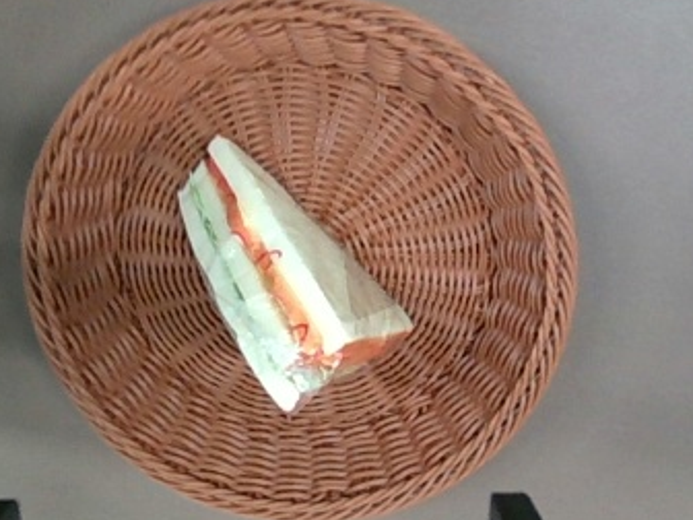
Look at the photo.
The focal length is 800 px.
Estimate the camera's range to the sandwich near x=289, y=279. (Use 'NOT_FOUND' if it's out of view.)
37.3 centimetres or so.
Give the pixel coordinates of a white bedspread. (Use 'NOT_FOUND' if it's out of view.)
NOT_FOUND
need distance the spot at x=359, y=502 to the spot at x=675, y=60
Close to 30.1 centimetres.
